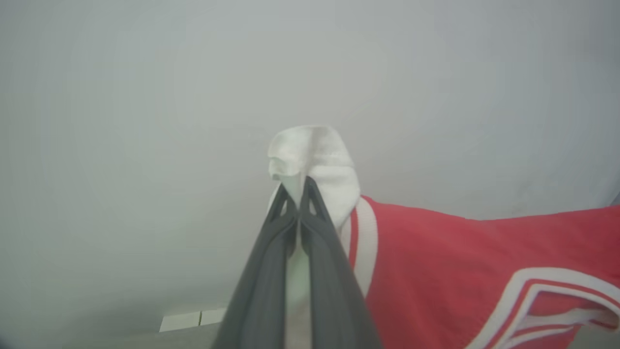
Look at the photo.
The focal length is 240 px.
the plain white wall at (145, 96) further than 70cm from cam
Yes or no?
no

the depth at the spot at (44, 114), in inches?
around 14.2in

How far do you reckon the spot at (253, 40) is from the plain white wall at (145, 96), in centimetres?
around 19.4cm

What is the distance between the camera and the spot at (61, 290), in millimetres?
around 473mm

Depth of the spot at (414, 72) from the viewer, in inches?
around 16.6in

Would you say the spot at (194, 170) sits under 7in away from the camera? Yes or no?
no

